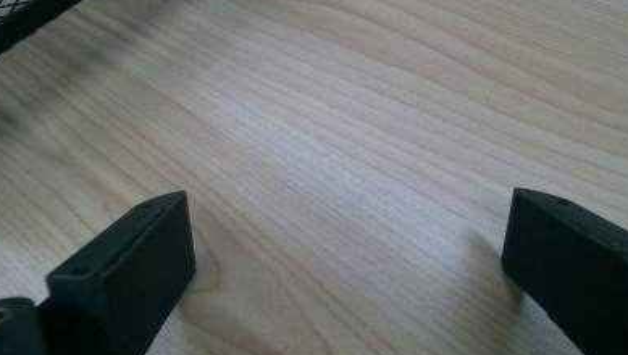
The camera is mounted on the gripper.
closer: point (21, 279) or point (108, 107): Point (21, 279)
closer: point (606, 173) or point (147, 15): Point (606, 173)
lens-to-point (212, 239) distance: 10.4 centimeters
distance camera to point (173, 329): 9.2 centimeters
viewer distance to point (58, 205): 11.0 centimeters
